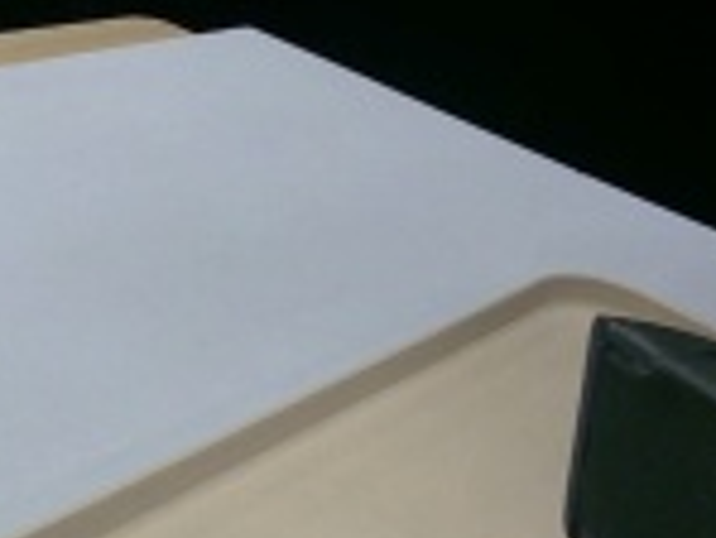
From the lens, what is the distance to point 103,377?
344 millimetres

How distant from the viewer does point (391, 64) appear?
1.100 metres

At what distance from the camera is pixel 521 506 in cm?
34.1

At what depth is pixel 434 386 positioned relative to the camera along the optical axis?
38.7cm

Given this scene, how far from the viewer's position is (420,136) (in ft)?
2.041

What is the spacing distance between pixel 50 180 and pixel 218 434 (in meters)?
0.184

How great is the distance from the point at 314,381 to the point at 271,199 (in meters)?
0.146

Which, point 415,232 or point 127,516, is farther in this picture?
point 415,232

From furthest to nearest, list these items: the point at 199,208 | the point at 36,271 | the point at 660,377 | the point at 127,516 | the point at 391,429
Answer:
the point at 199,208
the point at 36,271
the point at 391,429
the point at 127,516
the point at 660,377

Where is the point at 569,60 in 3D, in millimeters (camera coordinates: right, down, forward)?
(179, -186, 1003)

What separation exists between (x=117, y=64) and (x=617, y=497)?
1.841 feet

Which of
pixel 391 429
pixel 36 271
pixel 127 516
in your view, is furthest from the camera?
pixel 36 271

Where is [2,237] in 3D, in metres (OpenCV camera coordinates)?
(-0.144, -0.013, 0.406)

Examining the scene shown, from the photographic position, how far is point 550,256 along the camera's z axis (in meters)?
0.518

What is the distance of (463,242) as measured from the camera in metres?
0.509

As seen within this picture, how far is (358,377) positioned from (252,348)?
0.043 meters

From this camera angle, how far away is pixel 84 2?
4.109 feet

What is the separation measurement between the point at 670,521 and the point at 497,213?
1.510 feet

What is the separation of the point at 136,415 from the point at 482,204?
272mm

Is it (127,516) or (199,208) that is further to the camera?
(199,208)

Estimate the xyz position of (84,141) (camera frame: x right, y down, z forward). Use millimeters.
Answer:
(-136, -64, 508)

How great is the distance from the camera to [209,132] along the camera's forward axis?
0.554m

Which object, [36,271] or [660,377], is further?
[36,271]
